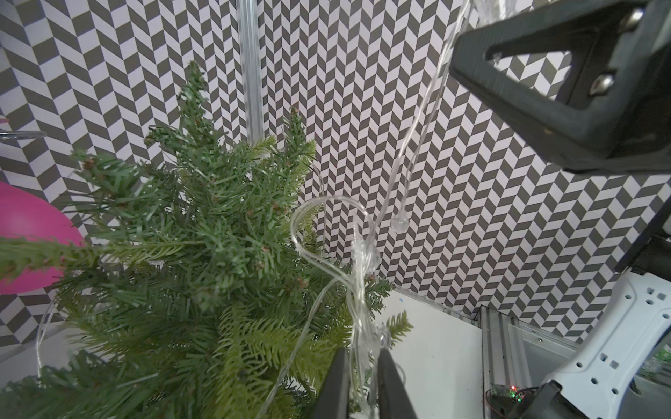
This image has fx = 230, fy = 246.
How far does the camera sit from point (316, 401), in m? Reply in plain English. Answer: Looking through the camera, point (316, 401) is about 0.068 metres away.
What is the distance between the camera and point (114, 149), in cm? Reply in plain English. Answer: Point (114, 149) sits 43.3 centimetres from the camera.
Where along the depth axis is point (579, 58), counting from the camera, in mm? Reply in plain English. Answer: The range from the camera to point (579, 58) is 104 millimetres.
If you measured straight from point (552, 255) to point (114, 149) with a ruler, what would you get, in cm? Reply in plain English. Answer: The distance separating point (552, 255) and point (114, 149) is roughly 87.5 centimetres.
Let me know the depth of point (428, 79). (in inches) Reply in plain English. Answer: The z-distance from the camera to point (428, 79) is 18.2 inches.
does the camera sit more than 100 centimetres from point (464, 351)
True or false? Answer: False
